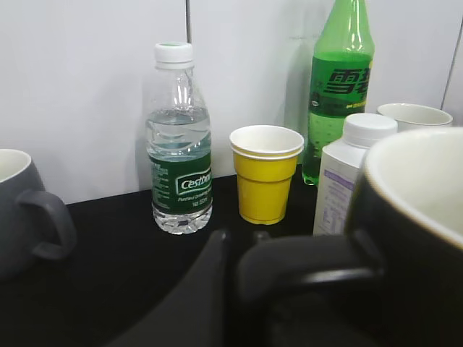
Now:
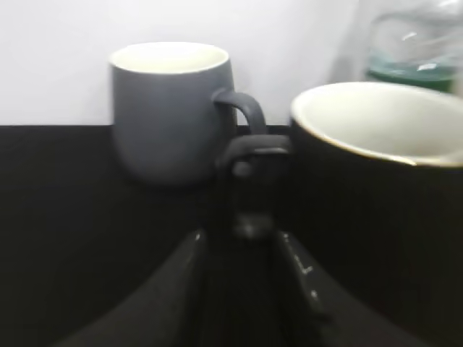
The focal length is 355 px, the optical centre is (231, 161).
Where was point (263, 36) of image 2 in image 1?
[73, 127]
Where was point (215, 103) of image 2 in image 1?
[20, 204]
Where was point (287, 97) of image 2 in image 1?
[108, 171]
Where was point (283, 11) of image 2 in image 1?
[86, 106]
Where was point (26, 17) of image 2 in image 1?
out of view
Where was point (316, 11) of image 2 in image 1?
[116, 104]
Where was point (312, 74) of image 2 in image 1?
[125, 150]
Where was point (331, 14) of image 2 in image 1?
[129, 105]
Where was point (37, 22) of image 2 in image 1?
out of view
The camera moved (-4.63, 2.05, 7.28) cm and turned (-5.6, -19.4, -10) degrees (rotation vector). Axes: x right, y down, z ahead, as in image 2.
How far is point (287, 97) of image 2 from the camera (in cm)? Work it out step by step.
Same point in image 1: (108, 171)
Lens distortion: small
Corrected for the turn = (108, 171) rotated by (5.6, 19.4, 10) degrees = (235, 126)
Shift in x = 235 − 287 = -52 px
Pixels from centre = 235 − 231 = 4 px
Depth = (focal length × move right − pixels from centre × move ahead) / shift = (355 × (-4.63) − 4 × 7.28) / (-52) = (-1643.65 − 29.12) / (-52) = -1672.77 / (-52) = 32.2 cm
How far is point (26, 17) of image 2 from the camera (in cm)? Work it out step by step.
Same point in image 1: out of view, so can't triangulate
Depth by eye ≈ 28.7 cm
